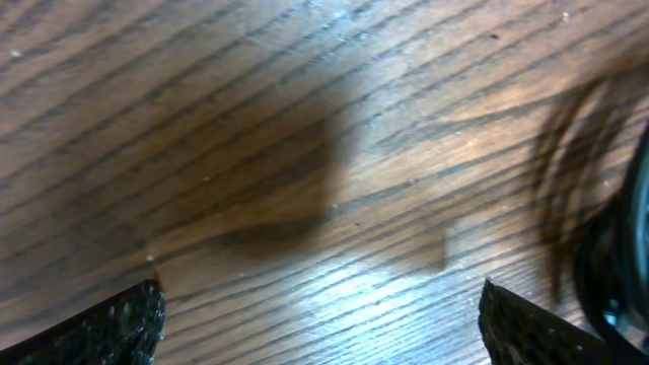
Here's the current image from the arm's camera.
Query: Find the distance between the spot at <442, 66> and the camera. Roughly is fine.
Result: Approximately 91 mm.
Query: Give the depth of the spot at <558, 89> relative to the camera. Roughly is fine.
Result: Approximately 97 mm.
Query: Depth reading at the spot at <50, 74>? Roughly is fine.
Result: Approximately 78 mm.
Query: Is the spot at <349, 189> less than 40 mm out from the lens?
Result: No.
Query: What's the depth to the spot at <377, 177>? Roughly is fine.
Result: Approximately 97 mm.
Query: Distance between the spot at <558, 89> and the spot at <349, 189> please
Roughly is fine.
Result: Approximately 69 mm.
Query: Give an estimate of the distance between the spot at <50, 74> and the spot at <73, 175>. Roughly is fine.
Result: Approximately 25 mm.
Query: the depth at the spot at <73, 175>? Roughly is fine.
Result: Approximately 85 mm.
